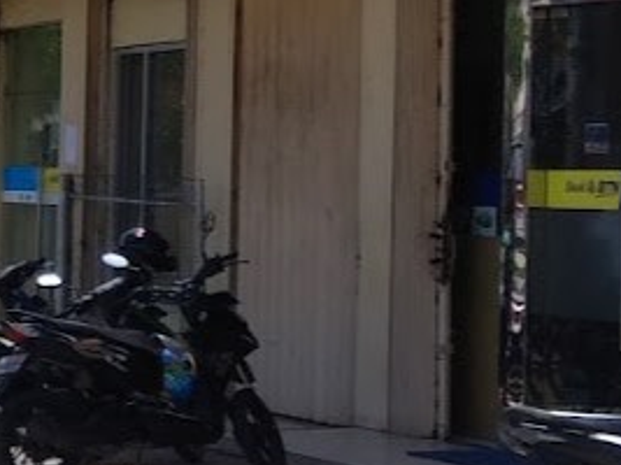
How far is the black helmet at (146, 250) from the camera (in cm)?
1246.1
